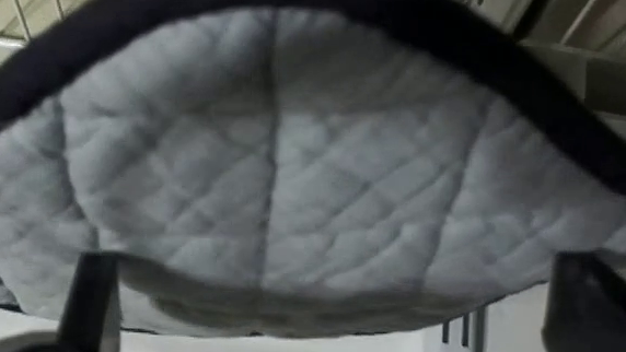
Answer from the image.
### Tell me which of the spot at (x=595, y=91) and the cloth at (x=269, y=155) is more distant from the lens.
The spot at (x=595, y=91)

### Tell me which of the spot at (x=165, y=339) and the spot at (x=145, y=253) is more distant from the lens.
The spot at (x=165, y=339)

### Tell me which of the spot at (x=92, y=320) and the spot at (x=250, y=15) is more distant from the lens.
The spot at (x=92, y=320)

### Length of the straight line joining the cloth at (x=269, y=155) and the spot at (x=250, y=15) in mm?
Roughly 31mm

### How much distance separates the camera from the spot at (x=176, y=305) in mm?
Roughly 170mm

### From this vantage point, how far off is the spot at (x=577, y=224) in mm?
Roughly 149mm

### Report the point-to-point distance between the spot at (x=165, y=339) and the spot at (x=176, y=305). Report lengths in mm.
Roughly 271mm

